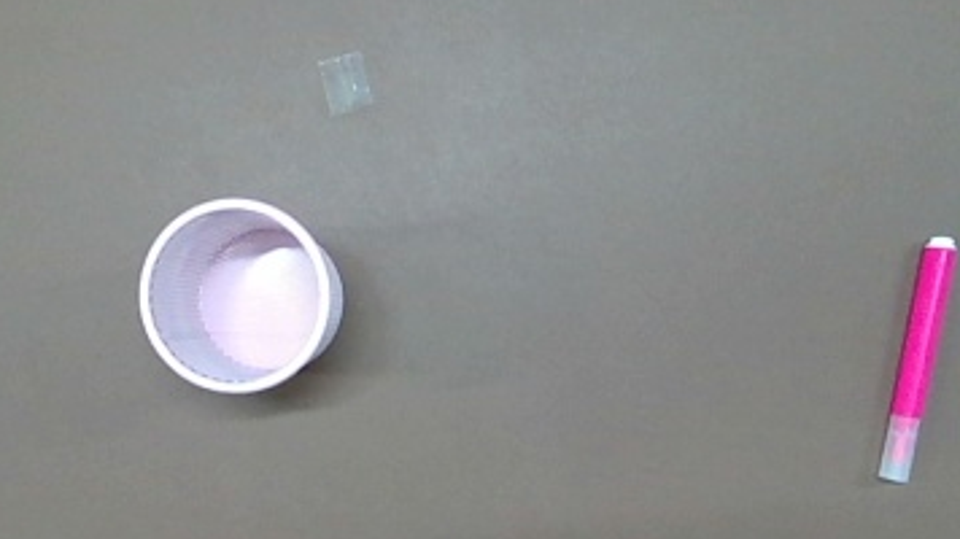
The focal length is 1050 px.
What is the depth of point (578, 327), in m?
0.567
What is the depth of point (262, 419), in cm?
58.2
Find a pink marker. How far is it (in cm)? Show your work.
Location: (931, 297)
Edges: (894, 482), (942, 238)
Size in the image = sqrt((942 - 894)**2 + (482 - 238)**2) = 249 px
True size ~ 13.1 cm
Distance from the camera = focal length * true size / size in the image = 1050 * 13.1 / 249 = 55.2 cm
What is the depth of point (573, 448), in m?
0.573
